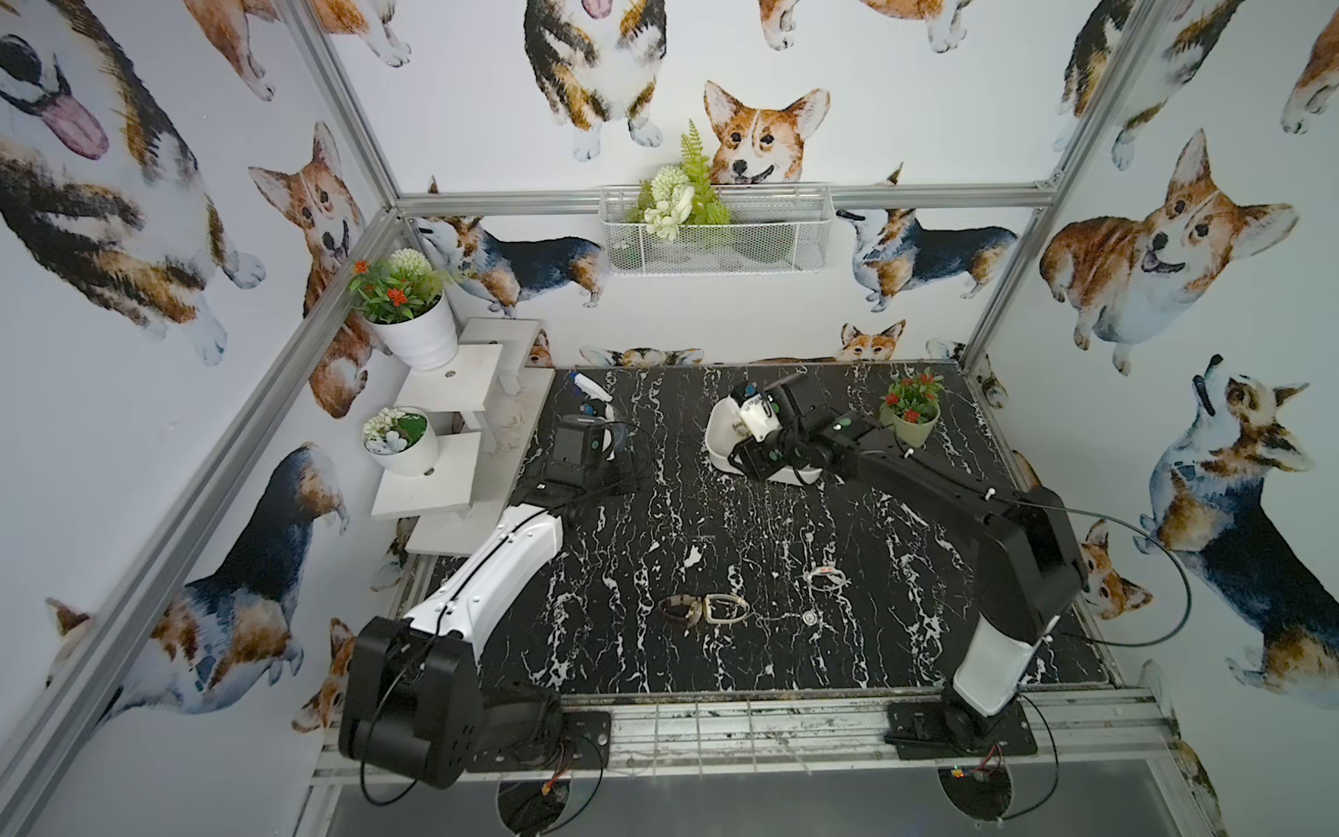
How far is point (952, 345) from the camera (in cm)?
126.0
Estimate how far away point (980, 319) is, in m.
1.189
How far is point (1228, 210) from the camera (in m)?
0.673
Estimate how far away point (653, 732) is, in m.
0.765
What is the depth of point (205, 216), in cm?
58.4
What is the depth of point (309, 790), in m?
0.722
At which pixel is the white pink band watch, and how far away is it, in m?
(820, 578), 0.910 m
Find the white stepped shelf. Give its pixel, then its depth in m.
(455, 506), 0.827 m
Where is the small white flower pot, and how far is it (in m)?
(403, 440), 0.809 m
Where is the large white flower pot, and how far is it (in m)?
(405, 296), 0.821 m
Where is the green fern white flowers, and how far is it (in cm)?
(674, 197), 80.9 cm
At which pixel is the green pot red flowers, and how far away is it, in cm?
(910, 407), 100.9 cm
